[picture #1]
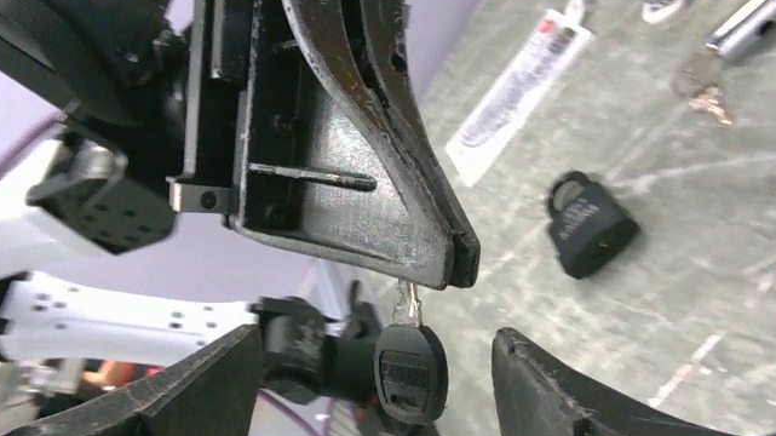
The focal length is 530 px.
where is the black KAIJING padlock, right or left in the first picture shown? right
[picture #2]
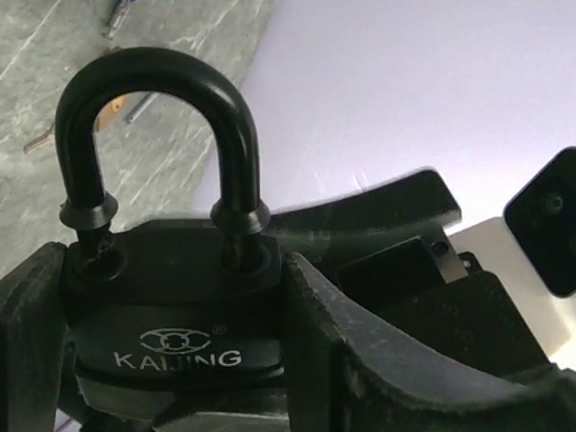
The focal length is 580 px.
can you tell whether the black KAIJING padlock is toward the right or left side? left
